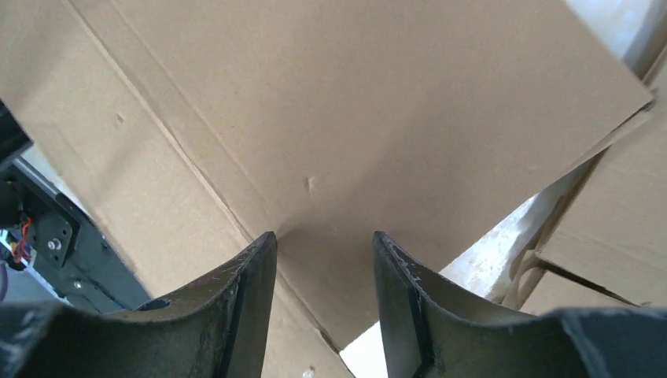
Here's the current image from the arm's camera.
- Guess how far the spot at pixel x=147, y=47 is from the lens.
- It's roughly 16.4 cm from the lens.
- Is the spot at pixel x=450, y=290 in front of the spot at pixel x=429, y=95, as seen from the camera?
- yes
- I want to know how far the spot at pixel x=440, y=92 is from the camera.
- Approximately 15.3 cm.
